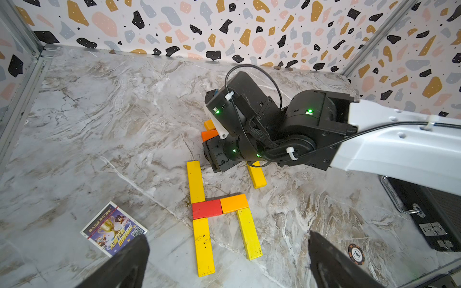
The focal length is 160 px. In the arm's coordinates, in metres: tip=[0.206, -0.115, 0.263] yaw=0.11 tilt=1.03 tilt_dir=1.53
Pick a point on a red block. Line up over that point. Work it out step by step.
Red block: pixel (205, 209)
Spot straight below the gripper: (195, 250)
Gap right in the picture ≈ 0.014 m
Gap up in the picture ≈ 0.068 m
Picture right, in the arm's axes = (cos(yaw), sin(yaw)) = (cos(0.11), sin(0.11)) = (0.994, 0.110)
Picture up, in the arm's axes = (-sin(yaw), cos(yaw)) = (-0.110, 0.994)
Move = gap right × picture right + gap up × picture up = 0.014 × (0.994, 0.110) + 0.068 × (-0.110, 0.994) = (0.006, 0.069) m
New position = tip + move = (0.206, -0.115) + (0.006, 0.069) = (0.212, -0.046) m
Distance to move = √(0.006² + 0.069²) = 0.069 m
Lined up already (within 0.02 m)? 0.069 ≥ 0.02, so no
